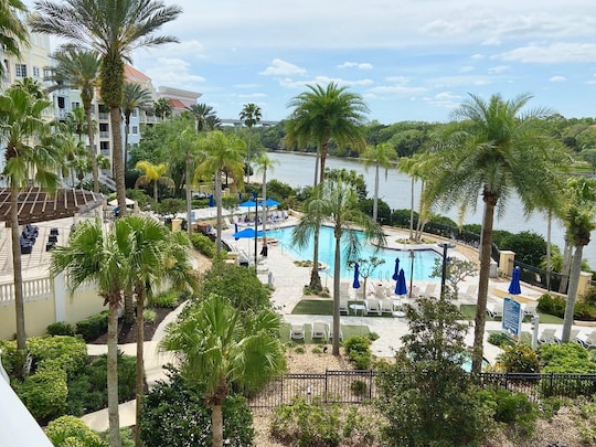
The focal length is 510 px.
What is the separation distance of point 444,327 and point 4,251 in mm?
18443

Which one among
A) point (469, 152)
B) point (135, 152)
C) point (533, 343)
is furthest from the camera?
point (135, 152)

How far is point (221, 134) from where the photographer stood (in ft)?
87.2

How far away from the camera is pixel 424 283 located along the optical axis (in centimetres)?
2769

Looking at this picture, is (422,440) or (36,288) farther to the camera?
(36,288)

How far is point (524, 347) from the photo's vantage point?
16121 mm

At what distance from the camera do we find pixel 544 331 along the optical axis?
19.6 metres

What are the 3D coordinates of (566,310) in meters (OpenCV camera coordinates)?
(9.61, 3.12, 18.71)

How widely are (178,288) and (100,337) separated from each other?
845 cm

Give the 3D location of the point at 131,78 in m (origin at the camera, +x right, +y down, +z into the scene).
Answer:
(-22.47, -19.56, 67.58)

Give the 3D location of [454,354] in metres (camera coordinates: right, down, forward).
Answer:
(2.75, 2.32, 9.15)

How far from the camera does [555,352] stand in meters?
17.0

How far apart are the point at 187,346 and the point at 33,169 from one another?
7.87 metres

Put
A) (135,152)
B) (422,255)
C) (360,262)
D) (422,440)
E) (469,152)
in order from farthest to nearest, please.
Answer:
(135,152) → (422,255) → (360,262) → (469,152) → (422,440)

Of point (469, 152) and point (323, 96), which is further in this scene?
point (323, 96)

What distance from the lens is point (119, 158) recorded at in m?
17.9

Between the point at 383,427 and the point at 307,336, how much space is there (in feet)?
32.9

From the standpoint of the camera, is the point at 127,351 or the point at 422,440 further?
the point at 127,351

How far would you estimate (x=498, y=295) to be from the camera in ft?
83.6

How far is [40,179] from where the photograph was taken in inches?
490

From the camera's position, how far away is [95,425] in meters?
11.9

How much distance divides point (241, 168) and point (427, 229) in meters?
18.5

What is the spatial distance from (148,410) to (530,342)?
598 inches
